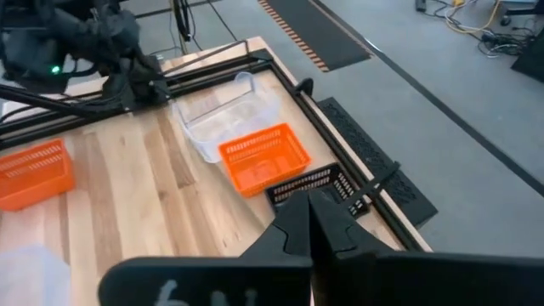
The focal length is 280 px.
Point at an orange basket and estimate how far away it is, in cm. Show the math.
Pixel: (265, 156)
Edge pixels: (253, 133), (277, 182)
Span in pixels = √((277 − 253)² + (182 − 133)²) = 55 px
Real span ≈ 12.3 cm
Distance from the camera = focal length × real span ÷ span in pixels = 280 × 12.3 ÷ 55 = 62.6 cm
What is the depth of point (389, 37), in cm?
247.8
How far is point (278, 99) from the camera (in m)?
0.769
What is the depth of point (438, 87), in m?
2.084
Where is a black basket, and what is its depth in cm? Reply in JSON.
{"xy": [327, 178], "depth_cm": 59.6}
